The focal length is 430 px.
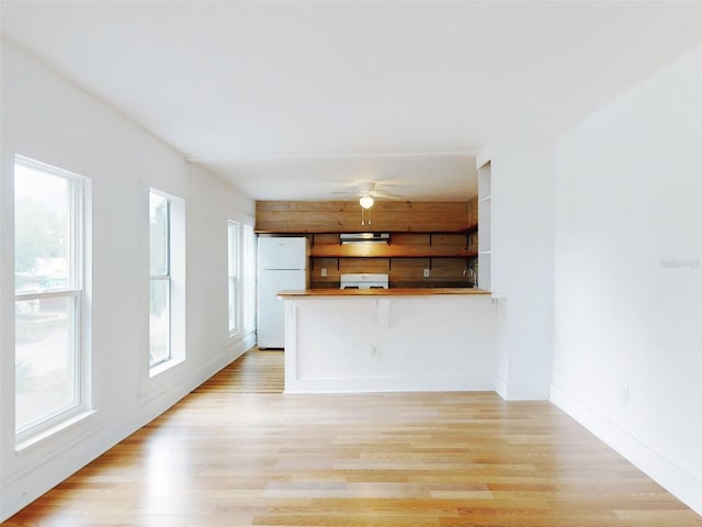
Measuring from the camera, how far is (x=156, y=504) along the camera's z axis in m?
2.26

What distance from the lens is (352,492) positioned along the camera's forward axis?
2.37m

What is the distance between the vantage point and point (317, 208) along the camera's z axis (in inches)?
273

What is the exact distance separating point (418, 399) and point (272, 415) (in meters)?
1.35

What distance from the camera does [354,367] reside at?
428 centimetres

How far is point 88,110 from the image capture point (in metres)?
2.71

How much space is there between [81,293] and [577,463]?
3322 mm

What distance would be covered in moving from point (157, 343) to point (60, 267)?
1.44 meters

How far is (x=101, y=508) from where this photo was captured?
7.29ft

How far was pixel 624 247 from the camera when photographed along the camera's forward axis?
9.23 feet

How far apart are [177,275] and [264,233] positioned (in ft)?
8.85

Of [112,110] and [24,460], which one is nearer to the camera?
[24,460]

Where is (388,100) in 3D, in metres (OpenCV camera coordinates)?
(0.25, -1.06, 2.77)

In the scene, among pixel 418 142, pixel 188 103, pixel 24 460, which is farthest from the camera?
pixel 418 142

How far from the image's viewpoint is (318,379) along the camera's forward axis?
13.9ft

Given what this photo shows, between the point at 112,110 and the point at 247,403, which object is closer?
the point at 112,110

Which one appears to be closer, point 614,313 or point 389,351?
point 614,313

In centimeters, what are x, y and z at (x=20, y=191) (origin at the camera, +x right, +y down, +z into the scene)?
(-178, -39, 231)

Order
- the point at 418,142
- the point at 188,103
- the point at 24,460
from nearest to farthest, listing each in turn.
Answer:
the point at 24,460, the point at 188,103, the point at 418,142

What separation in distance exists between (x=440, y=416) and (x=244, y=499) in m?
1.80

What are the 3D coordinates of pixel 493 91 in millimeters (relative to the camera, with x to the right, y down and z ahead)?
(883, -1067, 2660)

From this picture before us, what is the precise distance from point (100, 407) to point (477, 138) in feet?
11.5

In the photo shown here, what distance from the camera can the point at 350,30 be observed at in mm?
1959
